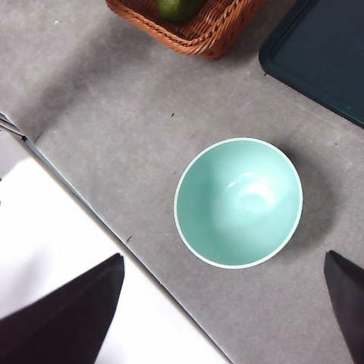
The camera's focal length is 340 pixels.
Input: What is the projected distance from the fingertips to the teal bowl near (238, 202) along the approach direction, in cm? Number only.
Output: 22.1
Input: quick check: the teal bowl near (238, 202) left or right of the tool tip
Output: right
